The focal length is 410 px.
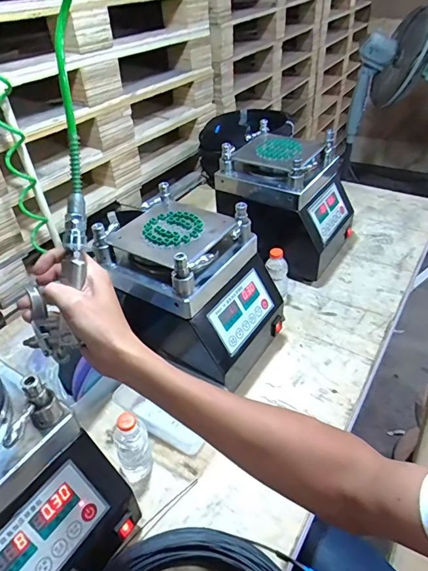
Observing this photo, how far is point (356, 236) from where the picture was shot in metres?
1.155

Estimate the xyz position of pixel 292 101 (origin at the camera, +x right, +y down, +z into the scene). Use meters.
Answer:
(0.429, -1.007, 2.231)

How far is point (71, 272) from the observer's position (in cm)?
41.7

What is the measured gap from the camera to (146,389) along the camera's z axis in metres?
0.405

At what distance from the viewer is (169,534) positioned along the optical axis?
0.548 meters

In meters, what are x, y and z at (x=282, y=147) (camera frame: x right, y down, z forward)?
(0.161, -0.324, 0.957)

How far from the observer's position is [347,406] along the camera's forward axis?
73.4cm

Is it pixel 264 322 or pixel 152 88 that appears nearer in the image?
pixel 264 322

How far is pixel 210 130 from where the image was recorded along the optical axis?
1.392 m

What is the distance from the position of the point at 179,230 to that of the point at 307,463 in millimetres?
450

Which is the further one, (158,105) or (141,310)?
(158,105)

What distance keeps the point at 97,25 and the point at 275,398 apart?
99.5 cm

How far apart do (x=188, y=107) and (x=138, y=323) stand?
0.977 m

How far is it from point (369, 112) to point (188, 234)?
197.4cm

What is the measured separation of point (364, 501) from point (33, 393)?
343 millimetres

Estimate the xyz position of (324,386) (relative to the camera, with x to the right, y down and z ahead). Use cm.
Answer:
(21.1, 19.1, 77.5)

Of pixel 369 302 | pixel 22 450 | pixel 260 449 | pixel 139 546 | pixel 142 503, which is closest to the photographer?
pixel 260 449

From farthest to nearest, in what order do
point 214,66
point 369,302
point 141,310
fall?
point 214,66 → point 369,302 → point 141,310

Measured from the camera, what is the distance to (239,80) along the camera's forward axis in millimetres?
1890

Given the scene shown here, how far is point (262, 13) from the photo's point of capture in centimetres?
170.6

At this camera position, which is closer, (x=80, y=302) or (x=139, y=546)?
(x=80, y=302)

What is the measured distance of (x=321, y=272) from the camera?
0.995 metres

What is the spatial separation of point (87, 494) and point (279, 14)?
1.847 m
